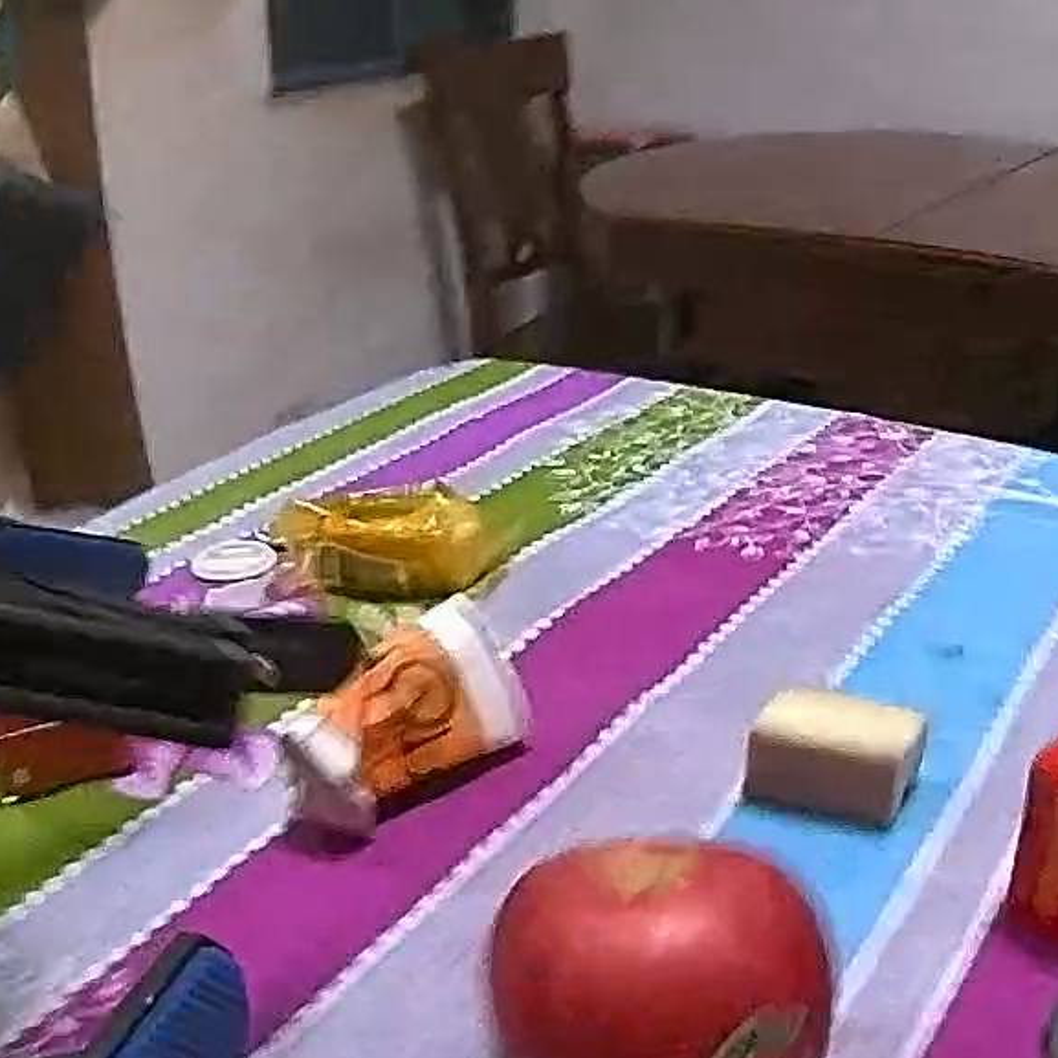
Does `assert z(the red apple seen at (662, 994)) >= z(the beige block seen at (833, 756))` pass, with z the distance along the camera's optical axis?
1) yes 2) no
2

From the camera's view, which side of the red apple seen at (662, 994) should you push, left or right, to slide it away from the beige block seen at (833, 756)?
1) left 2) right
2

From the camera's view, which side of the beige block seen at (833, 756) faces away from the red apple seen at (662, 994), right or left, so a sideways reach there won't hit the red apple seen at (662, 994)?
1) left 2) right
2

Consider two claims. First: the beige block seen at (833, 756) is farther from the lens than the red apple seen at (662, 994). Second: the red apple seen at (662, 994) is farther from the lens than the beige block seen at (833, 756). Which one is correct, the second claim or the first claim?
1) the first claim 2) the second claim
1

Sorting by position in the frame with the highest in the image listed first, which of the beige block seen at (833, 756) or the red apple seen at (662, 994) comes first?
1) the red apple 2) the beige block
2

